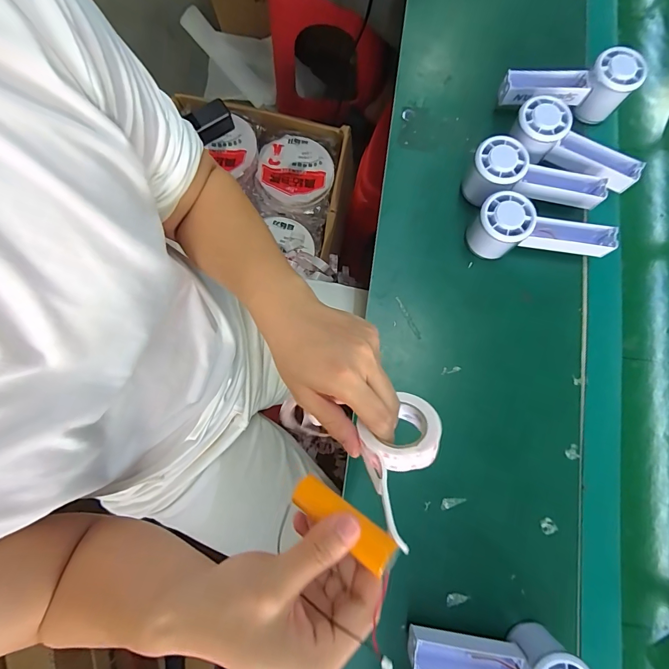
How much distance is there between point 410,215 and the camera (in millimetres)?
467

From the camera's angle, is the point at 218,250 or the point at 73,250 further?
the point at 218,250

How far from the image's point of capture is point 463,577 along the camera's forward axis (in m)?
0.381

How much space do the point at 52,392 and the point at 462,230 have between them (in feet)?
1.439

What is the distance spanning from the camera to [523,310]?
432 mm

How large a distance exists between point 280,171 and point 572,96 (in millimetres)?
644

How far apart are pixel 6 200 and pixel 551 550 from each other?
20.45 inches

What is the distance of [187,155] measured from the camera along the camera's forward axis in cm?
32.2

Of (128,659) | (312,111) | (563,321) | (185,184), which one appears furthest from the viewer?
(312,111)

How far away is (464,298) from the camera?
0.436 meters

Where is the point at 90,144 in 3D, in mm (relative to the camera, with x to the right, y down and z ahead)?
(-145, -113, 220)

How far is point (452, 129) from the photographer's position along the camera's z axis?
485 millimetres

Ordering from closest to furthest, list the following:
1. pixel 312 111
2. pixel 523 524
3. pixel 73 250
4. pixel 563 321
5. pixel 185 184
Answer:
pixel 73 250
pixel 185 184
pixel 523 524
pixel 563 321
pixel 312 111

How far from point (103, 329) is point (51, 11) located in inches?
7.00

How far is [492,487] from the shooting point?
398mm

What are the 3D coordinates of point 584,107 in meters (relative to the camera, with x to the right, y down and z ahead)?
(0.316, -0.286, 0.469)

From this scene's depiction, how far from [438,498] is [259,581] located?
24.9cm

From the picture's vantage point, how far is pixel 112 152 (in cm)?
23.5

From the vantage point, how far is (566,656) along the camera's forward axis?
1.039 ft

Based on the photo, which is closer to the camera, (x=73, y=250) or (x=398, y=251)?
(x=73, y=250)

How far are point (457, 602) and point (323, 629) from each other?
24.5cm

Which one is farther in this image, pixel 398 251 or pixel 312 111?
pixel 312 111

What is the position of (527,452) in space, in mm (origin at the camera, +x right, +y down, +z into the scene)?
(212, 130, 406)
